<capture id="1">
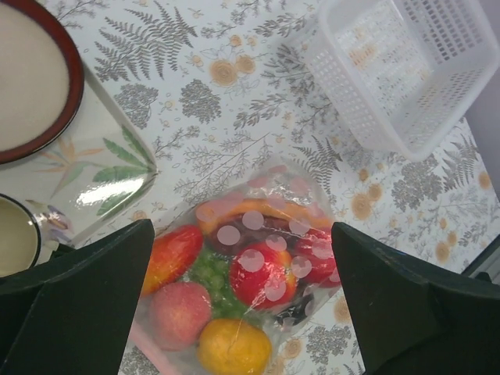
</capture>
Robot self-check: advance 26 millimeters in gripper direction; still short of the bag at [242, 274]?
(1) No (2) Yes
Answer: (2)
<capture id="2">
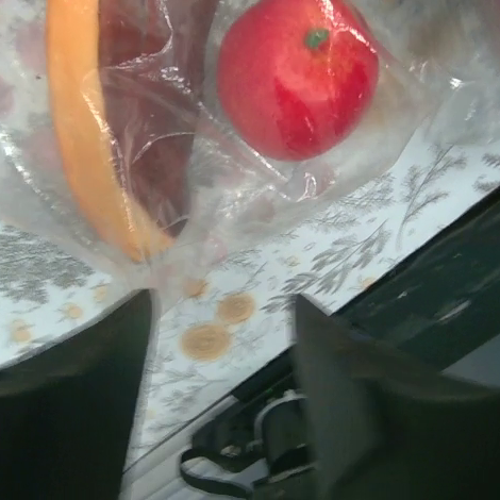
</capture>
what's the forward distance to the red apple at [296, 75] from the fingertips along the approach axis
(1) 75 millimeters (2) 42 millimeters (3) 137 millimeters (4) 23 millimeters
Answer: (1)
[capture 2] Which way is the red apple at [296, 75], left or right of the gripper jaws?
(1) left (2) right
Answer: (2)
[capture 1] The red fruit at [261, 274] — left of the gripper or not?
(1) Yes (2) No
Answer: (2)
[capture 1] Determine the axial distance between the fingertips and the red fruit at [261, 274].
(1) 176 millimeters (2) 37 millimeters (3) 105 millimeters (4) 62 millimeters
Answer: (4)
